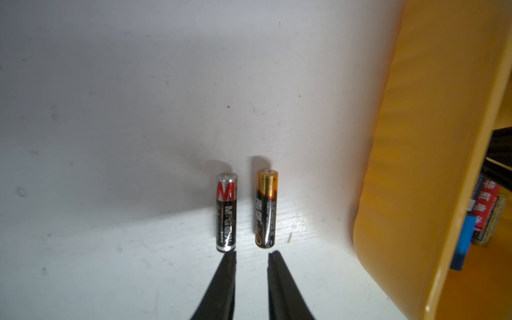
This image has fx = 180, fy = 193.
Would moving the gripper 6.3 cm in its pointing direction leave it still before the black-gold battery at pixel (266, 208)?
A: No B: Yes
A
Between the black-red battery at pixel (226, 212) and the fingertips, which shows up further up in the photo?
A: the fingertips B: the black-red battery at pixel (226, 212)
B
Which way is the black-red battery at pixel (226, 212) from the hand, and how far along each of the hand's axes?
1.7 cm to the left; 0.9 cm up; 2.3 cm forward
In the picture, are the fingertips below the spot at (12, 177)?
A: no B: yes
B
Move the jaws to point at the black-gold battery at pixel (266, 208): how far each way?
0.8 cm to the right; 0.8 cm up
